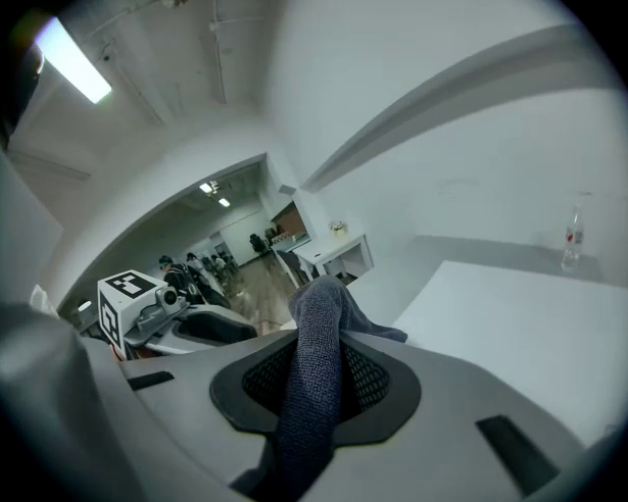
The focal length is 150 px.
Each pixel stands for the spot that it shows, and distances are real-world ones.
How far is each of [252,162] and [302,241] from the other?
137.6cm

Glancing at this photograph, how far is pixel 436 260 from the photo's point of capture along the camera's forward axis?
0.596 metres

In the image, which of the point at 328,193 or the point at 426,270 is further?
the point at 328,193

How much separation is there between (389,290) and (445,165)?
0.659 meters

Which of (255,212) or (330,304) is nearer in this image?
(330,304)

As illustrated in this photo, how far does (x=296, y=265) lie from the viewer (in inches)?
90.99

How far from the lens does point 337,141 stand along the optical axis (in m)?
0.930

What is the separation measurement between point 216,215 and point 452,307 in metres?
5.672

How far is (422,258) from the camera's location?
665 mm

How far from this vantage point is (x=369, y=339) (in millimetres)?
84

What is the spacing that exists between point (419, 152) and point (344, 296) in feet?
3.019

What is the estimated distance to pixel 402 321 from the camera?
0.568 feet

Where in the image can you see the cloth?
(318,368)

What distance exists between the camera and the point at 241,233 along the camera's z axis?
486.9 centimetres

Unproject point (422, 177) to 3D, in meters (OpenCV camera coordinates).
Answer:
(0.589, -0.410, 0.690)

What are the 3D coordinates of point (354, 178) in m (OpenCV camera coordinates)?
(0.337, -0.611, 1.191)

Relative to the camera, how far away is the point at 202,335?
0.158m

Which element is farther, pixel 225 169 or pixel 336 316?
pixel 225 169
